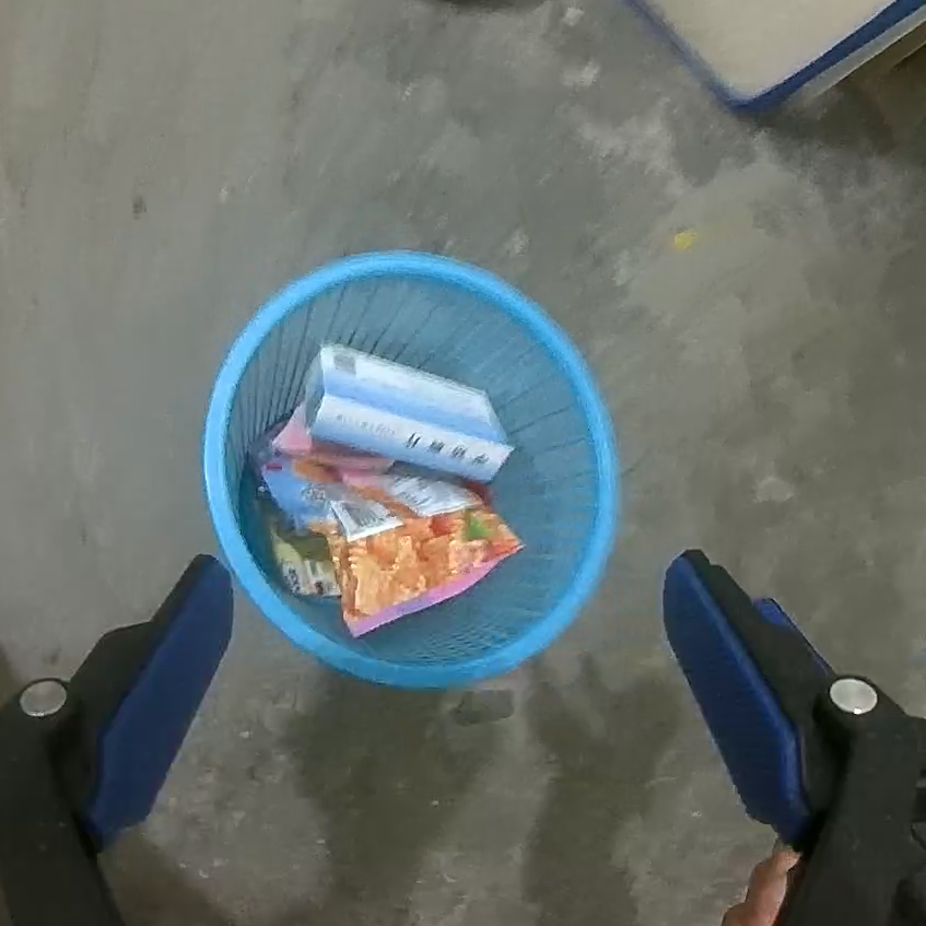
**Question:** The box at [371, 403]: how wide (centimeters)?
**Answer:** Approximately 5.9 cm.

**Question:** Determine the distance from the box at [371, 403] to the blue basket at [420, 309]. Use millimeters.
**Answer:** 75 mm

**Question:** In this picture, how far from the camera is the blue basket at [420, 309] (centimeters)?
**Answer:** The depth is 44.2 cm.

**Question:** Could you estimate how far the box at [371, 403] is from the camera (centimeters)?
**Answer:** Looks like 41.0 cm.

